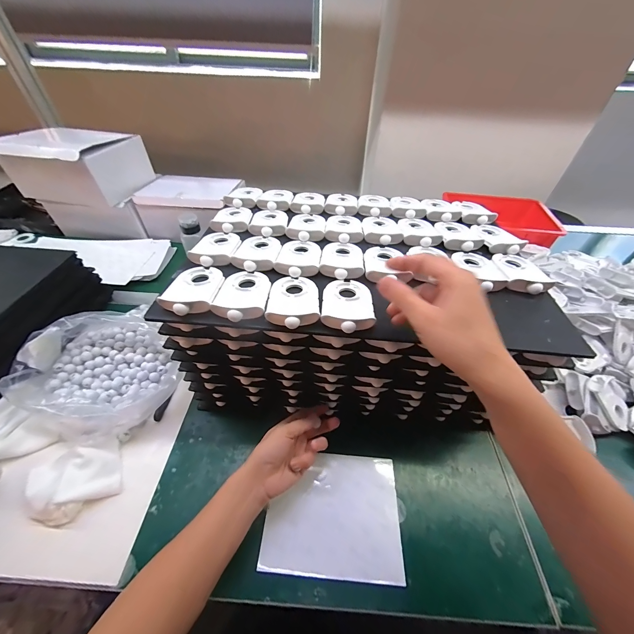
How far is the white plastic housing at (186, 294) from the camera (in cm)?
32.8
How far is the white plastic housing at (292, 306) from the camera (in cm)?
31.9
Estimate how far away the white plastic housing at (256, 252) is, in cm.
38.5
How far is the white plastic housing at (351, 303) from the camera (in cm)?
31.7
